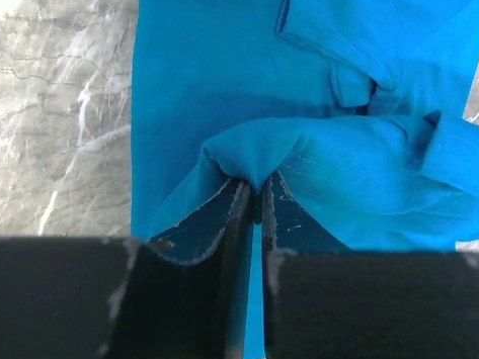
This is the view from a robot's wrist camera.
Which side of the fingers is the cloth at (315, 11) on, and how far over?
Right: 2.4 centimetres.
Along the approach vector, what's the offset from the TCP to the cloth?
8.3 centimetres.
